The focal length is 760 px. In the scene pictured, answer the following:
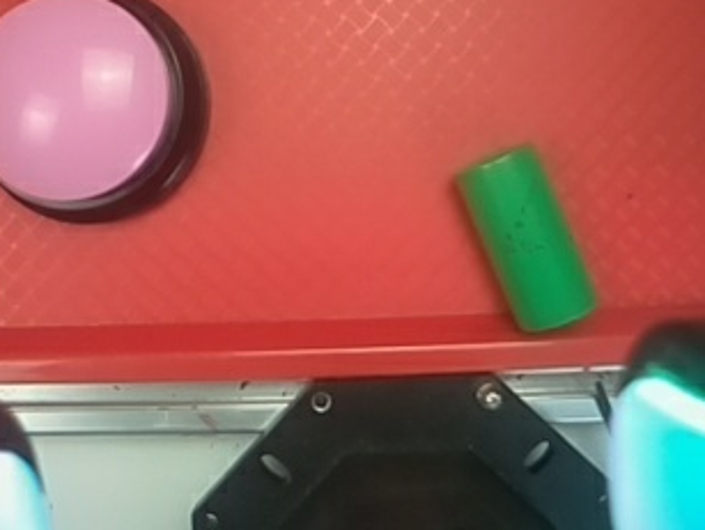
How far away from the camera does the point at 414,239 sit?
28.6cm

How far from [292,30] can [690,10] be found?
154 millimetres

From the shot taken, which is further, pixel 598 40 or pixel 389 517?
pixel 598 40

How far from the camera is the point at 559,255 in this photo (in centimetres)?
26.7

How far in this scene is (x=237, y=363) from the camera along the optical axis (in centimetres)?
27.8

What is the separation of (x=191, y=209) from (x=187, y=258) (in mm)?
18

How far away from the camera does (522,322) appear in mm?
278

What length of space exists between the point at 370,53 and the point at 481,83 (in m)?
0.043

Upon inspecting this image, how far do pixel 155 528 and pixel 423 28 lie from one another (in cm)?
21.4

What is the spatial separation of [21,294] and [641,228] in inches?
9.28

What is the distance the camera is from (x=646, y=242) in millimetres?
288

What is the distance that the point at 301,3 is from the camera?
0.913 feet

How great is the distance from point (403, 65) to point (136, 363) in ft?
0.484

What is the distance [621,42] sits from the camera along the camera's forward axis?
0.283 m

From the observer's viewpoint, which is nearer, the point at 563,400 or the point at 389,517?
the point at 389,517

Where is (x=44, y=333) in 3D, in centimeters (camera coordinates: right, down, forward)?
(-11.5, 2.6, 28.3)

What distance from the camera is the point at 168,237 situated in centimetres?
28.3

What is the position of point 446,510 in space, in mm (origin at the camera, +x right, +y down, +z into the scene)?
(27, 72, 229)

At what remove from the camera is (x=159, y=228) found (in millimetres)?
283

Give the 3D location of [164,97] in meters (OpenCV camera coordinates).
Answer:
(-0.064, -0.056, 0.250)

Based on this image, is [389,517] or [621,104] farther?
[621,104]
